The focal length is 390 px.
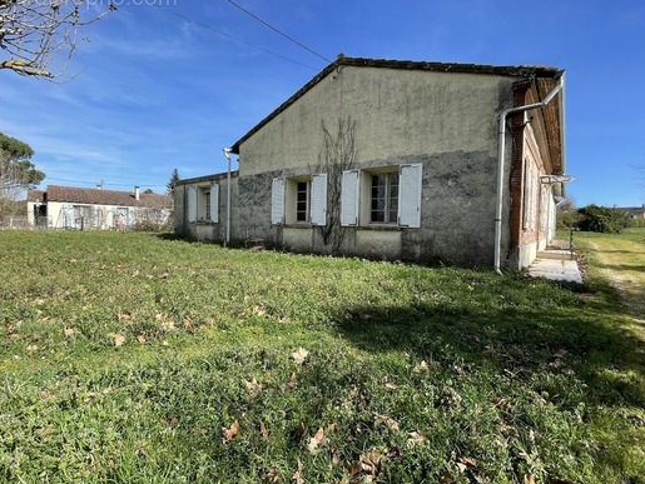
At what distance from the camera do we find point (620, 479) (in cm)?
198

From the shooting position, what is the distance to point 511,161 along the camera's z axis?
758 centimetres

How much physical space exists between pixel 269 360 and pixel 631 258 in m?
13.7

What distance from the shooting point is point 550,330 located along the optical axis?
13.6 feet

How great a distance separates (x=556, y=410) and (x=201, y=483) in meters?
2.23

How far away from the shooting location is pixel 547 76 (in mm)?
7467

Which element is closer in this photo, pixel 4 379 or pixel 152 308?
pixel 4 379

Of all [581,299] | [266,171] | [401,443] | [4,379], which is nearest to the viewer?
[401,443]

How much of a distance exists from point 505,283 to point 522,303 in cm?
127

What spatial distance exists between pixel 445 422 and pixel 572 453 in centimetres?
71

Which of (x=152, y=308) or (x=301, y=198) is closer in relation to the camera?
(x=152, y=308)

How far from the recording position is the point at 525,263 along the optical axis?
8.65 m

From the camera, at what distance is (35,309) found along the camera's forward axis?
4796 millimetres

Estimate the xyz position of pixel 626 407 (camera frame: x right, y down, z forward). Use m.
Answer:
(2.17, 1.18, 2.66)

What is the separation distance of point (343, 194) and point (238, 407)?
847 cm

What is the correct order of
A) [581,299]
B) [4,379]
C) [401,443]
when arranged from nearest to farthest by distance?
[401,443] → [4,379] → [581,299]

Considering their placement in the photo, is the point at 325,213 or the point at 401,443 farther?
the point at 325,213

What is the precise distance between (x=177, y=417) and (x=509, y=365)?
103 inches

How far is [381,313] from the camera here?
4.84 m

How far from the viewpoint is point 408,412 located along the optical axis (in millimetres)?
2473

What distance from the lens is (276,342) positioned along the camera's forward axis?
152 inches

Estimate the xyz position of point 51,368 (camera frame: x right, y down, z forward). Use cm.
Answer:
(-216, 101, 320)

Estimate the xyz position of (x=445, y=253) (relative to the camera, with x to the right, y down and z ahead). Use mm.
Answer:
(2735, 246, 8442)
